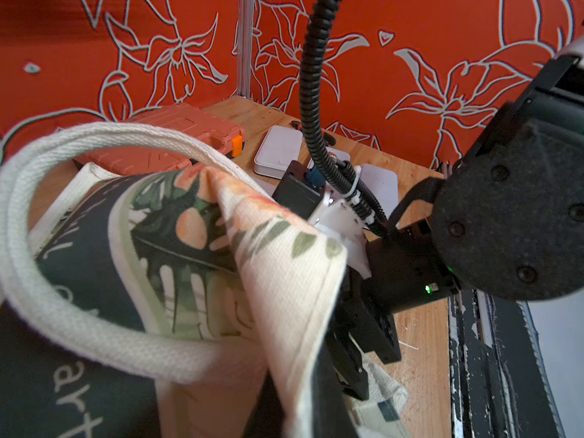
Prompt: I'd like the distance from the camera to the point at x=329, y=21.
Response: Estimated at 9 centimeters.

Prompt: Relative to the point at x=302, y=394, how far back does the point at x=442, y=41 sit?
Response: 54 centimeters.

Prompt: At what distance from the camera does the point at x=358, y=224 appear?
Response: Looks like 19 centimeters.

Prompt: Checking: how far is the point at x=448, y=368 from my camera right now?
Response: 31 centimeters or so.

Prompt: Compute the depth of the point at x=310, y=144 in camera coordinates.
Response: Its depth is about 13 centimeters.

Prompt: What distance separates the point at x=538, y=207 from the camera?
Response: The depth is 10 centimeters.

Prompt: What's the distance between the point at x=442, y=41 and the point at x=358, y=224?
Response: I'd say 68 centimeters.

